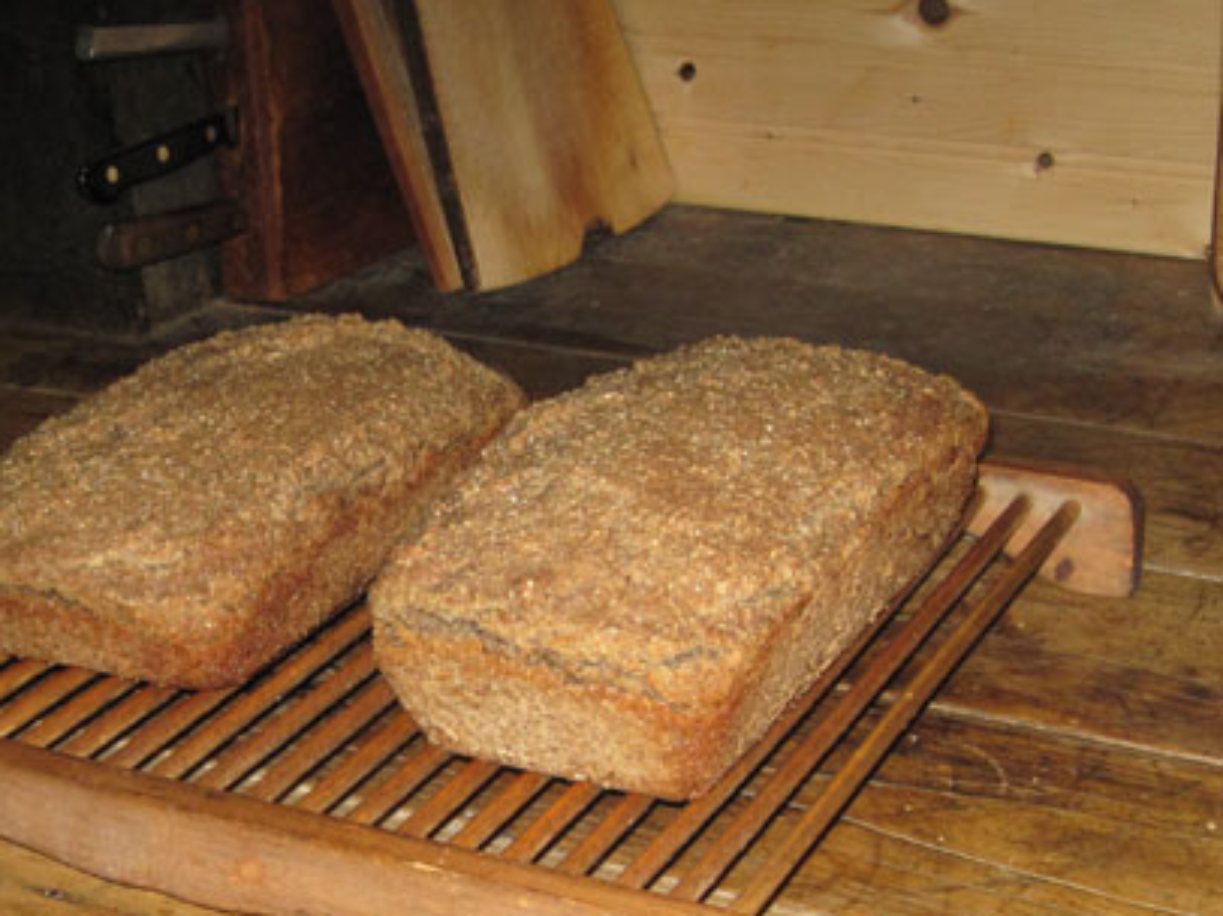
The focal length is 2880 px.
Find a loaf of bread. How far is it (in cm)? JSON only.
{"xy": [673, 555], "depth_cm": 87.1}
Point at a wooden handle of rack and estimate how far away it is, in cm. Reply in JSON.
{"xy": [275, 863], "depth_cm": 83.3}
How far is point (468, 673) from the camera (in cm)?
88.1
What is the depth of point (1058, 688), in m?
0.982
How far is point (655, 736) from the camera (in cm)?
85.8
